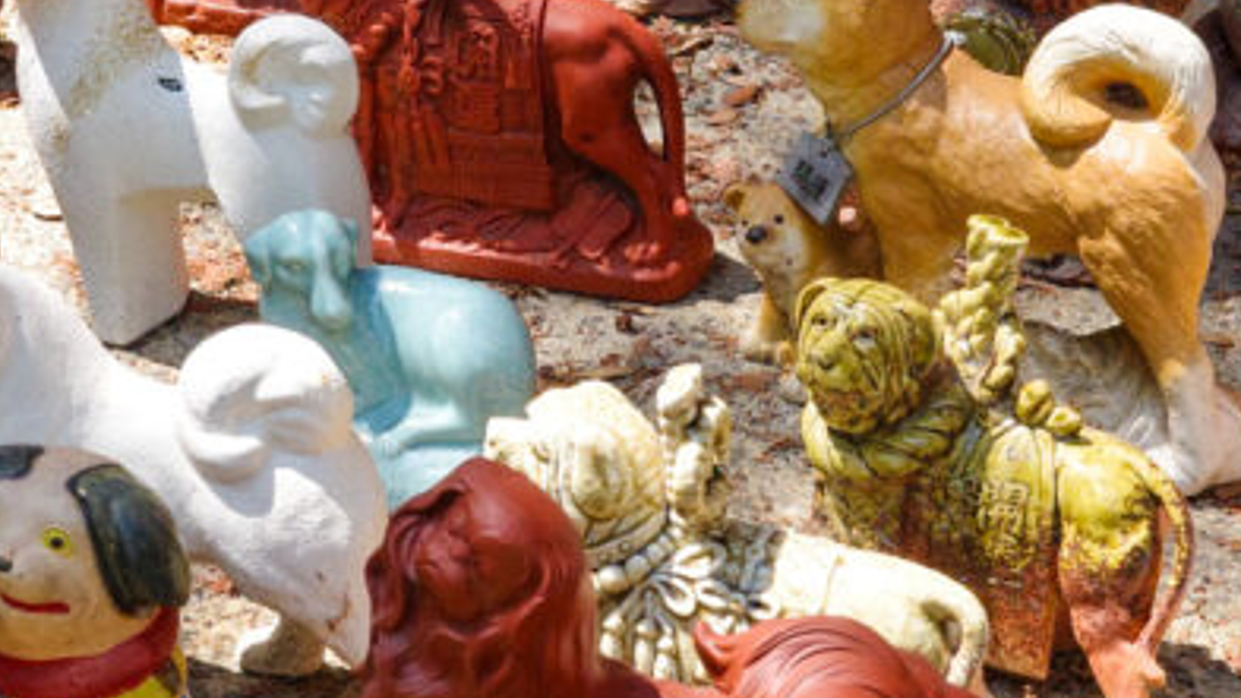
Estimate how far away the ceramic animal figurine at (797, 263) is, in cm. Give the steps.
Edge pixels: (772, 181), (772, 364)
Physical size ~ 30.6 cm
Apparent size = 364 - 181 = 183 px
Focal length ~ 3310 px
Depth = focal length * physical size / apparent size = 3310 * 30.6 / 183 = 553.5 cm
